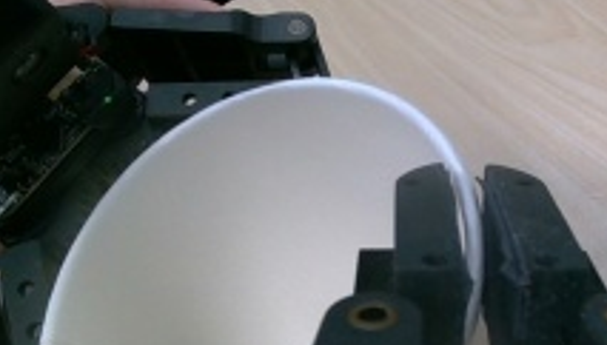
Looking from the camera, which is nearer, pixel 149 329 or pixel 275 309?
pixel 149 329

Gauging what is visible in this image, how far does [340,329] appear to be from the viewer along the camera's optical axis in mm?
67

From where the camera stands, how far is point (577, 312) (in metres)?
0.073

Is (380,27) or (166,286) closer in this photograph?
(166,286)

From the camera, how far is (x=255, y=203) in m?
0.156

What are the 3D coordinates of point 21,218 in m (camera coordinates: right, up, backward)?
(-0.064, -0.011, -0.155)

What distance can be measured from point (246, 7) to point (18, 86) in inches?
13.36

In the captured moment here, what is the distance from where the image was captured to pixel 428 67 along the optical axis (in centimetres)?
33.6

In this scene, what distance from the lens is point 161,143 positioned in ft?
0.461

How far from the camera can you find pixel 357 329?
0.066 m

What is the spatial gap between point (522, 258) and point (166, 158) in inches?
3.43

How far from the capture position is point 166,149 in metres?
0.140

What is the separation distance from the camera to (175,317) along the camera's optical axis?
146mm

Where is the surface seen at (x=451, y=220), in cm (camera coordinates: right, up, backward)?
(2.1, -0.7, -8.5)

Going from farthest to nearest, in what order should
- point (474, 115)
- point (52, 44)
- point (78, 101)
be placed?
1. point (474, 115)
2. point (78, 101)
3. point (52, 44)

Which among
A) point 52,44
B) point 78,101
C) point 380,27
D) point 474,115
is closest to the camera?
point 52,44

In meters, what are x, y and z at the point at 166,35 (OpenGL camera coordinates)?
(-0.034, 0.035, -0.168)

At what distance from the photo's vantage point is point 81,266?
0.132 m

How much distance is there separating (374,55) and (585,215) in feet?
0.551

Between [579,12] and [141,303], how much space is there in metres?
0.274

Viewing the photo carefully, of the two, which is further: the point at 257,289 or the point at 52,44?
the point at 257,289

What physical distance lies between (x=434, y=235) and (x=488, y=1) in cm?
30.2

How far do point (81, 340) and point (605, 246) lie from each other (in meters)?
0.188
